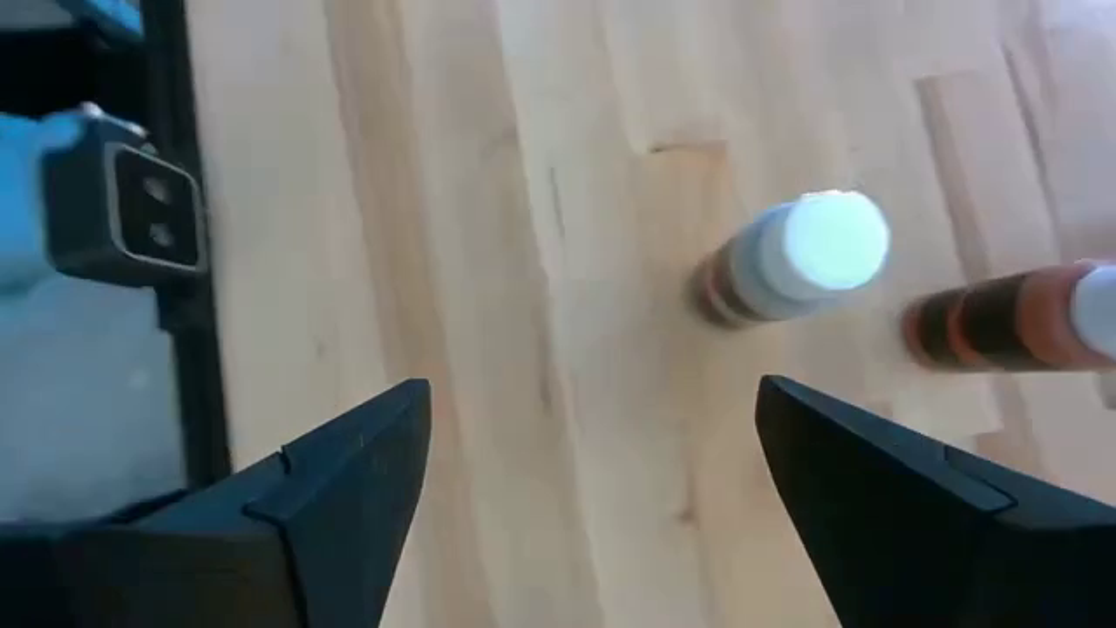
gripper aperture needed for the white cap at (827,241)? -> 0.031 m
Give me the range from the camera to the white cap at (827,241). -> 0.142 m
